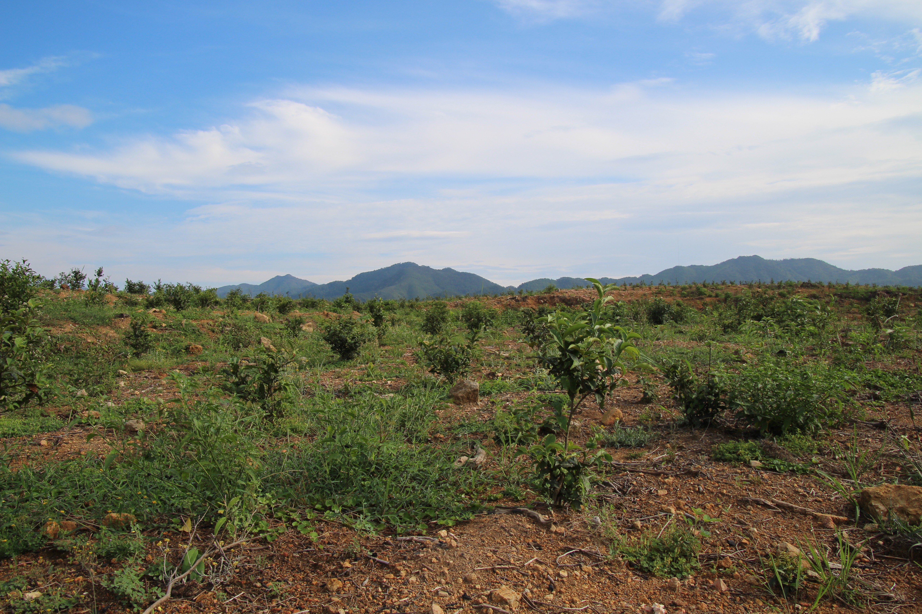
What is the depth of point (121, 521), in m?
2.676
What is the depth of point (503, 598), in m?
2.229
